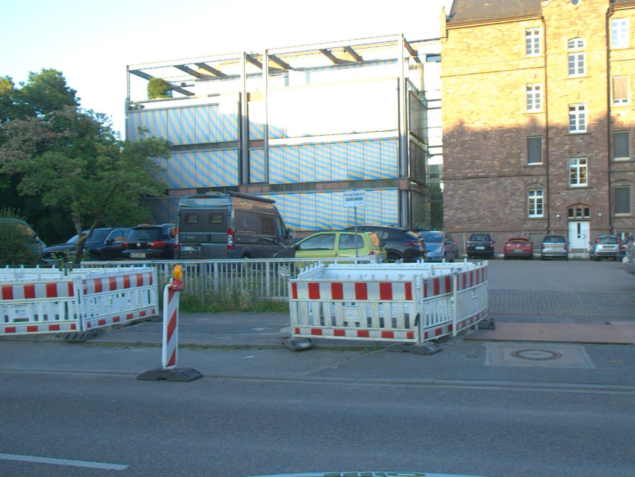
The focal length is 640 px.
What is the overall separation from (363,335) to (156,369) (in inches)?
121

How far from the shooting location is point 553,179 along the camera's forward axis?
153 ft

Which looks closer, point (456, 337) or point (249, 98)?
point (456, 337)

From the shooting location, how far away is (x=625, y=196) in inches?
1807

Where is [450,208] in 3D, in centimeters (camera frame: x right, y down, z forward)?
(1039, -222, 4981)

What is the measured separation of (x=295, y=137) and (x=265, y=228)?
3262 centimetres

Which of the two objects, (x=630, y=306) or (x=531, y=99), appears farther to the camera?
(x=531, y=99)

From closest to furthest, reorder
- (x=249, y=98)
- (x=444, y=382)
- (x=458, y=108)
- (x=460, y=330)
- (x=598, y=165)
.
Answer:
(x=444, y=382)
(x=460, y=330)
(x=598, y=165)
(x=458, y=108)
(x=249, y=98)

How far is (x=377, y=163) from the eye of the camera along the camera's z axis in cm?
5144

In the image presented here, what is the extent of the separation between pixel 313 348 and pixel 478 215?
1610 inches

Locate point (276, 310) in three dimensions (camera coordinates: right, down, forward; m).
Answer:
(-0.92, 1.55, 14.52)

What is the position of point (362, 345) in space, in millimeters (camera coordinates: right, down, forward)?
(706, 1608, 10080)

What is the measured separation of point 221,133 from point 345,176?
11924mm

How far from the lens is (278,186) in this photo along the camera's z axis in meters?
54.6

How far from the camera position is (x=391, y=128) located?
5107 centimetres

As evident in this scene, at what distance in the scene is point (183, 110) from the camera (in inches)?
2266

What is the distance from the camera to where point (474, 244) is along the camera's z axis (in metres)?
41.0

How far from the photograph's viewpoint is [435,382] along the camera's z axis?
25.7ft

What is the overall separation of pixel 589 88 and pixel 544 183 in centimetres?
719

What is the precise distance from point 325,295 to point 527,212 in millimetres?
41199

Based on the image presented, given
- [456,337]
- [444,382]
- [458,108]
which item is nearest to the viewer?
[444,382]

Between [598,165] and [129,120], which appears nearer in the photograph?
[598,165]

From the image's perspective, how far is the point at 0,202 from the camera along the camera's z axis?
53619 mm
